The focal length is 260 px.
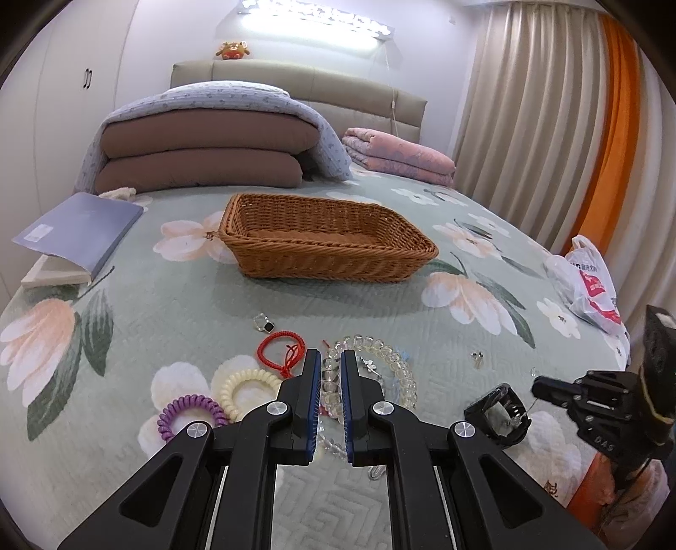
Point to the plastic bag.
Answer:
(590, 284)

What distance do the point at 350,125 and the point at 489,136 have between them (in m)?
1.15

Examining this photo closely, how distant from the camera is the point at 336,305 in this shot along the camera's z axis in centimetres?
30.8

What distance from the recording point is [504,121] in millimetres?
1365

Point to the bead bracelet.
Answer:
(393,364)

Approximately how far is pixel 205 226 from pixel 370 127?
1.71 m

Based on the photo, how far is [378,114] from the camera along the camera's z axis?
161.5 cm

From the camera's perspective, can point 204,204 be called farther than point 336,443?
Yes

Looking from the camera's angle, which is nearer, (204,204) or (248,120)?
(204,204)

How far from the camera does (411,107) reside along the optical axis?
5.367 feet

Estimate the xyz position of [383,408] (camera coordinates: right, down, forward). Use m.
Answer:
(0.017, 0.039, 0.079)

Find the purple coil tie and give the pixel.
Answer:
[190,413]

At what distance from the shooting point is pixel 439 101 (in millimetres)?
1765

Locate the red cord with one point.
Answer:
[281,349]

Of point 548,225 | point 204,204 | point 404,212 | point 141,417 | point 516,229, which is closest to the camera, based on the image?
point 141,417

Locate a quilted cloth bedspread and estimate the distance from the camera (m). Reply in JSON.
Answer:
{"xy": [178, 322], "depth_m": 0.236}

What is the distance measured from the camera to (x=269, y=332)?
0.25 meters

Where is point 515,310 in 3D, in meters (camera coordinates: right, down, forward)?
(0.328, 0.038, 0.383)

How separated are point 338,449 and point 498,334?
0.929 ft

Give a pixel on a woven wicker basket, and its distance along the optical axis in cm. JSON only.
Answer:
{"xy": [325, 254], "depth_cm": 28.8}

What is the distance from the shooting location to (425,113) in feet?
6.00

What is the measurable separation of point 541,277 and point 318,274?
0.66 metres

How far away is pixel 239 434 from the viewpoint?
6.5 centimetres
